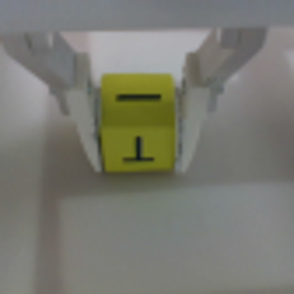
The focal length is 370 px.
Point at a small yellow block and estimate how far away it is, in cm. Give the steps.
Position in the image: (141, 131)
Opposite edges: (103, 122), (173, 122)
Size in the image = 173 - 103 = 70 px
Physical size ≈ 3.1 cm
Distance = focal length × physical size / size in the image = 370 × 3.1 / 70 = 16.4 cm
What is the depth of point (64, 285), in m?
0.136
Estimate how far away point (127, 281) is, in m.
0.139
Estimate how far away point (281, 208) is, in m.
0.166
